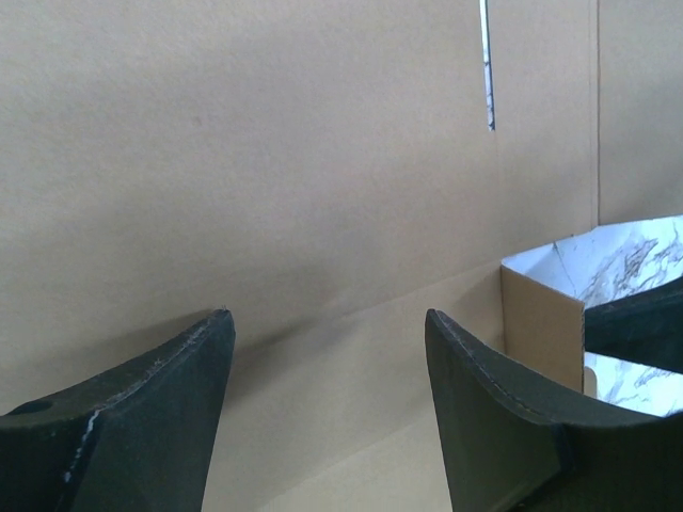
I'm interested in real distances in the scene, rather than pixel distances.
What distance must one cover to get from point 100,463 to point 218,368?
6.1 centimetres

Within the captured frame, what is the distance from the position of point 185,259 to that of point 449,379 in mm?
87

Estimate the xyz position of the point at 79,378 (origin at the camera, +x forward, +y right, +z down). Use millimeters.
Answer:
(134, -76, 35)

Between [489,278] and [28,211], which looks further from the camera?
[489,278]

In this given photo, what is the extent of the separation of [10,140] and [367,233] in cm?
11.4

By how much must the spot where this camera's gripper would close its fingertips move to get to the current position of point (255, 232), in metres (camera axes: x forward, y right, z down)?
(0.006, -0.024, -0.028)

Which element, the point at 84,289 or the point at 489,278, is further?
the point at 489,278

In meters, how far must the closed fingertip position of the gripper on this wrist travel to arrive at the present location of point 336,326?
0.030

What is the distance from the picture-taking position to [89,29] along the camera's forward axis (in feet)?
0.404

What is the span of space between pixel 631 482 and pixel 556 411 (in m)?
0.022

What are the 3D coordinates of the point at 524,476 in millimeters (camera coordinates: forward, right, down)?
(66, 27, 32)

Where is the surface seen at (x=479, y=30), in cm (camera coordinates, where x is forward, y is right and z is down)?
(19.2, 5.8, -9.4)

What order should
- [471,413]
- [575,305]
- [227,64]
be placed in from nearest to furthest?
1. [471,413]
2. [227,64]
3. [575,305]

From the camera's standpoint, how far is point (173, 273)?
14.3 centimetres

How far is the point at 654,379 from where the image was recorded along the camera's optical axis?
0.326m

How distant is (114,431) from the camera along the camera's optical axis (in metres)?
0.073

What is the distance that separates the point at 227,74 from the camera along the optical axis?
143 mm

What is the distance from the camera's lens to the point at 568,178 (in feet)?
0.775

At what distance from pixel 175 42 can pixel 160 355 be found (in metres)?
0.090

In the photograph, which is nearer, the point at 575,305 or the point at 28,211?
the point at 28,211

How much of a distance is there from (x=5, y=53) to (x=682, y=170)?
0.354 meters

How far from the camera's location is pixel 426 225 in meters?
0.193

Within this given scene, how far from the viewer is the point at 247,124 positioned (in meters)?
0.148

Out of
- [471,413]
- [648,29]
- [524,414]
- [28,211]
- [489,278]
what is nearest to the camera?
[524,414]

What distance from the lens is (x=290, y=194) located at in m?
0.160

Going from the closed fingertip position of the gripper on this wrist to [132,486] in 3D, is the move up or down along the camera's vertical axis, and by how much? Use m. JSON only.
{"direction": "down", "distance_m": 0.019}

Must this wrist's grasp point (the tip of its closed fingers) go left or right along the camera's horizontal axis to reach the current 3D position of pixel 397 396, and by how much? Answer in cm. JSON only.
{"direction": "right", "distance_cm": 2.9}
